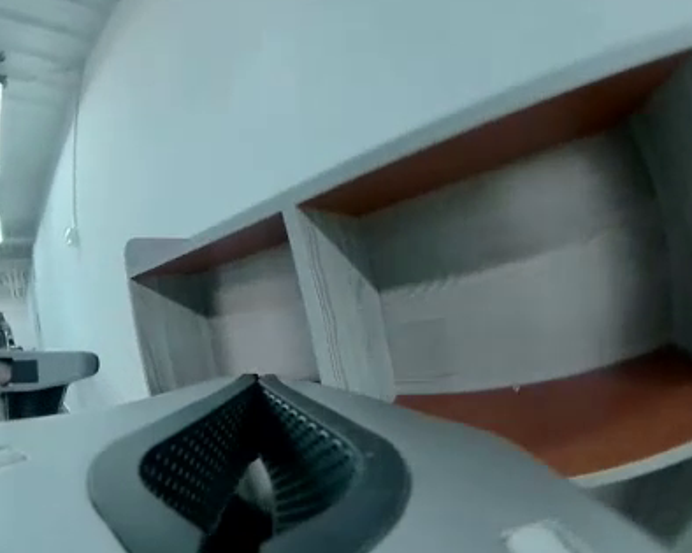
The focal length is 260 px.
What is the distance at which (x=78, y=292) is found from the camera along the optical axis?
0.824 meters

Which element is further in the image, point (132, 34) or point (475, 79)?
point (132, 34)

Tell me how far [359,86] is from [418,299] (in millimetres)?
245

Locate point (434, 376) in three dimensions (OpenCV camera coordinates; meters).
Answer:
(0.096, 0.105, 0.284)

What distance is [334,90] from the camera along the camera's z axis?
0.922 ft

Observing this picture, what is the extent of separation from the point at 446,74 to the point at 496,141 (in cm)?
13.4

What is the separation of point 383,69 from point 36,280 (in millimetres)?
4087

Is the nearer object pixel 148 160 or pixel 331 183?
pixel 331 183

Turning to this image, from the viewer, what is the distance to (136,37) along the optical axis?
1.562 feet

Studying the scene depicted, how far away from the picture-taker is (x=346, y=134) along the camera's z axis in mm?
285

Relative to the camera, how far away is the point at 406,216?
0.906 ft

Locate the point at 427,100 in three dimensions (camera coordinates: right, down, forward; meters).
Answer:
(0.094, -0.175, 0.247)

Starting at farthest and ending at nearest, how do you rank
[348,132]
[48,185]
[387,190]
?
[48,185], [348,132], [387,190]

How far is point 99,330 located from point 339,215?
105.2 cm

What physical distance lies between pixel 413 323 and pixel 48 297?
9.029ft

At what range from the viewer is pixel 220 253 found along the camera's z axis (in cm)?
29.3

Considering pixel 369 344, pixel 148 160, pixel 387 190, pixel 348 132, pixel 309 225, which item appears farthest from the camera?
pixel 148 160

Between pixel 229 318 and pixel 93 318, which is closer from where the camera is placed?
pixel 229 318

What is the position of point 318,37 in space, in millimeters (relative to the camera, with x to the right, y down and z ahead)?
(-15, -314, 274)

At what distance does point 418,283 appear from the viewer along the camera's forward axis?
0.920 ft

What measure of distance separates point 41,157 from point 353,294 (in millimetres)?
3076

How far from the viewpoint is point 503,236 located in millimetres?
244

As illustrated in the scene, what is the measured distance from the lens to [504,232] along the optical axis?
243mm
